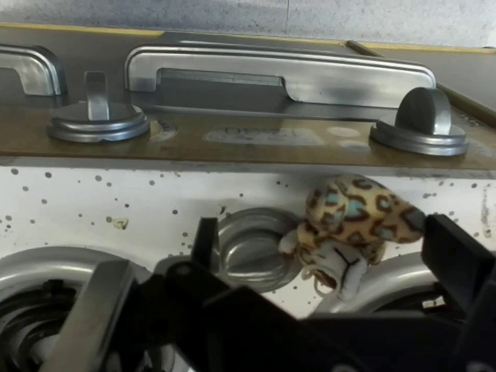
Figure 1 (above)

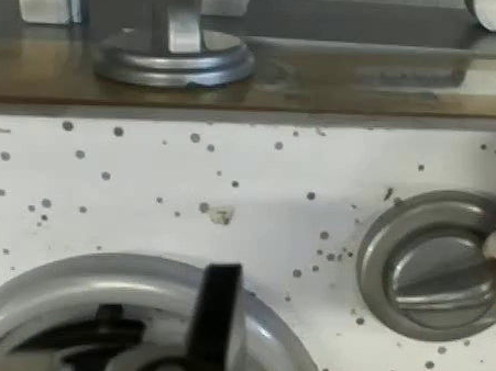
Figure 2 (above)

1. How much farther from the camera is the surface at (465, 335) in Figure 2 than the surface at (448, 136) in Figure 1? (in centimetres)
5.6 centimeters.
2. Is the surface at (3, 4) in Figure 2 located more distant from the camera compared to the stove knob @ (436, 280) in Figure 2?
Yes.
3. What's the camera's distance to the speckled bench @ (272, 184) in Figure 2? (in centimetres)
Approximately 24.4 centimeters.
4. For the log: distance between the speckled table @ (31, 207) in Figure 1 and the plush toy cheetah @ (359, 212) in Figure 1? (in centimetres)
Approximately 15.4 centimeters.
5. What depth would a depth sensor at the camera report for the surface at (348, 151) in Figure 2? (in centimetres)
Approximately 23.8 centimeters.
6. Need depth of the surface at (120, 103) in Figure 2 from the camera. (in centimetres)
Approximately 25.0 centimeters.
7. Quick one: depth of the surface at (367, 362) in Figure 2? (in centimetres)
Approximately 26.7 centimeters.
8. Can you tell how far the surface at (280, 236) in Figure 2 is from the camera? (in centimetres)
Approximately 25.1 centimeters.
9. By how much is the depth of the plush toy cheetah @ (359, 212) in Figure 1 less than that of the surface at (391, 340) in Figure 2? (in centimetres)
10.5 centimeters.
